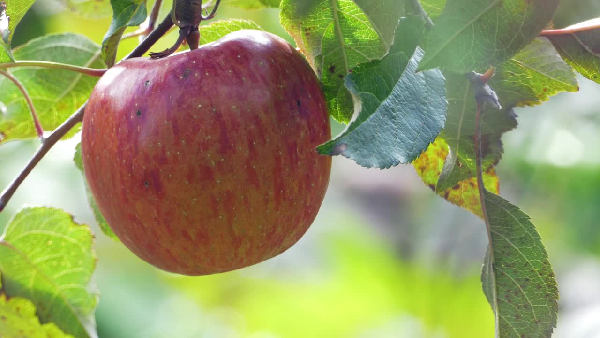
1. How far does the camera sit from the red apple near (x=209, y=153)? Tell me briefly.
The z-distance from the camera to the red apple near (x=209, y=153) is 0.282 metres.
2. How far does the camera sit from pixel (x=62, y=55)? Tell me briefly.
The z-distance from the camera to pixel (x=62, y=55) is 0.395 metres.
3. How far does the camera sit from pixel (x=190, y=123)? Tell me briefly.
The z-distance from the camera to pixel (x=190, y=123) is 0.282 metres.
4. How far does the camera sit from pixel (x=67, y=280)? Tell me briefly.
The z-distance from the camera to pixel (x=67, y=280) is 0.367 metres.
